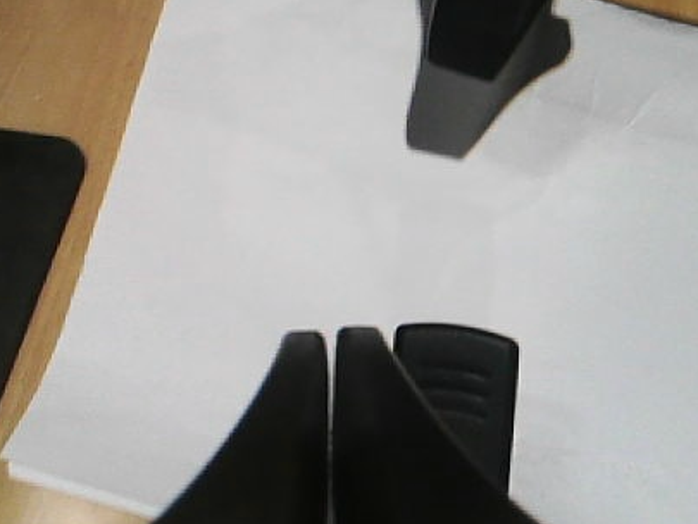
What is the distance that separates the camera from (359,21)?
1.175 ft

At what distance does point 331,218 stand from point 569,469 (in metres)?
0.122

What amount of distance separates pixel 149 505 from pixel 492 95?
0.200m

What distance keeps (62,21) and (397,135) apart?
17.8 centimetres

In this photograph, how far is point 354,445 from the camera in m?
0.093

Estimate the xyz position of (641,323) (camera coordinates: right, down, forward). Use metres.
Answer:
(0.100, 0.021, 0.298)

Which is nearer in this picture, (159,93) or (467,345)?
(467,345)

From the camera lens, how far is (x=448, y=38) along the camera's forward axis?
26.4cm

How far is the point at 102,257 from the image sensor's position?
1.107ft

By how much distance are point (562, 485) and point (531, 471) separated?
0.010m

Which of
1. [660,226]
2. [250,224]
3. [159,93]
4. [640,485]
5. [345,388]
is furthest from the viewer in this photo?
[159,93]

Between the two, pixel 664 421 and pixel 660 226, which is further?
pixel 660 226

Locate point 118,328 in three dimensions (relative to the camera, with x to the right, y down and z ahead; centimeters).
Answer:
(-8.8, 2.5, 32.4)

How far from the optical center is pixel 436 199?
12.85 inches

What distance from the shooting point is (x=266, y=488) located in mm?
79

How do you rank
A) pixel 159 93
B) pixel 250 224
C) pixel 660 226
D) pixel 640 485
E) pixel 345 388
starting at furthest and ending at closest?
pixel 159 93 → pixel 250 224 → pixel 660 226 → pixel 640 485 → pixel 345 388

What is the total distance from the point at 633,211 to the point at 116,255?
0.198 m

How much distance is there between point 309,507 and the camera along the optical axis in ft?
0.259

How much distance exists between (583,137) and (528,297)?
69mm

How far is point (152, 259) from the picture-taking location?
335mm

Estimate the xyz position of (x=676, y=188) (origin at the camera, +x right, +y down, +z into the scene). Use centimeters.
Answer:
(11.9, -2.7, 31.4)

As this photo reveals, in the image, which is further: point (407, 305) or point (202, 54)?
point (202, 54)

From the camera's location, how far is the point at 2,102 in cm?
37.8
